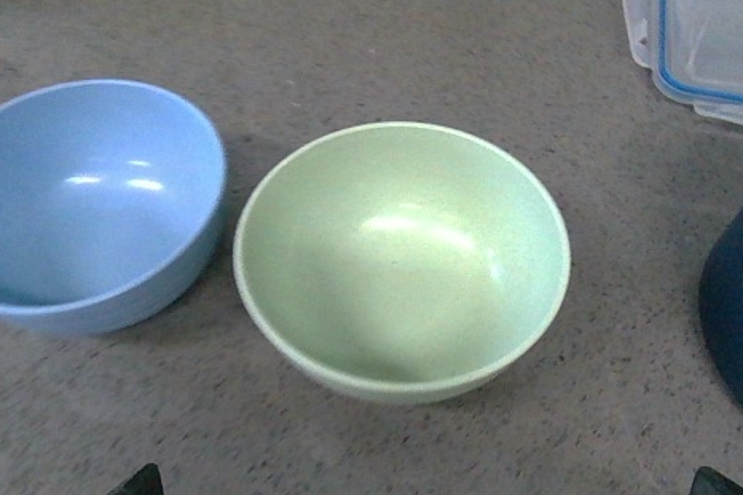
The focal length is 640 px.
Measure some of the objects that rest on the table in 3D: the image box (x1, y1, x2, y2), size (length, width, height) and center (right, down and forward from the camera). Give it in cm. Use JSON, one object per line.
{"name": "green bowl", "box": [234, 123, 571, 404], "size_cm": [13.2, 12.8, 5.6], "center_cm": [1.2, 1.4, 27.8]}

